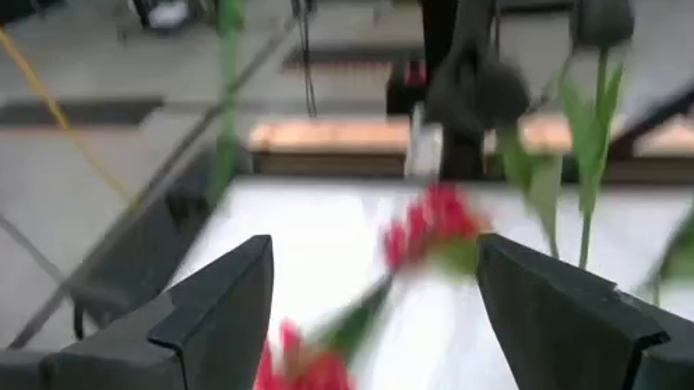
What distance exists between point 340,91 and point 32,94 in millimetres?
2621

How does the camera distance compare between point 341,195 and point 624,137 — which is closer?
point 624,137

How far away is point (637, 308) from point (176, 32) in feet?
15.544

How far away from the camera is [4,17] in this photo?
190.58 inches

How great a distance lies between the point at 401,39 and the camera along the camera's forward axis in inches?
130.62

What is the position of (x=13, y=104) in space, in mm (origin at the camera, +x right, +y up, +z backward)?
(-2649, 720, -3451)

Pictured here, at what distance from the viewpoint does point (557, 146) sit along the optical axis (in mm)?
683

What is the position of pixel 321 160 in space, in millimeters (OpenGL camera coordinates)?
(-42, 57, -738)

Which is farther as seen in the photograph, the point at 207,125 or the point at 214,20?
the point at 214,20

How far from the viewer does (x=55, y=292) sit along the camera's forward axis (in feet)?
5.995

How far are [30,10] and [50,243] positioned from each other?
4.500m

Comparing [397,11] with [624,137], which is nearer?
[624,137]

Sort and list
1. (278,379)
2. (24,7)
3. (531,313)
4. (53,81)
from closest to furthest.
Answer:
(531,313) → (278,379) → (53,81) → (24,7)

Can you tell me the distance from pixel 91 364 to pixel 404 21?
3.838 metres

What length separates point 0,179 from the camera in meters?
2.577

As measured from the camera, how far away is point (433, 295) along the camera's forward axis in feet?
1.701

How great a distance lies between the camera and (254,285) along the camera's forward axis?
0.291 ft

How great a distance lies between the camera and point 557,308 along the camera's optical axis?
75 mm

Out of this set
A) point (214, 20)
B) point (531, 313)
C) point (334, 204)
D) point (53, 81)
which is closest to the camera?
point (531, 313)

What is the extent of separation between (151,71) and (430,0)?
3068mm

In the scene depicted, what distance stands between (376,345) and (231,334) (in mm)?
428

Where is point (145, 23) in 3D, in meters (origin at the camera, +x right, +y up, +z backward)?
(-1.935, 1.652, -4.224)

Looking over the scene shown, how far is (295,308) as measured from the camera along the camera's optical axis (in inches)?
20.90
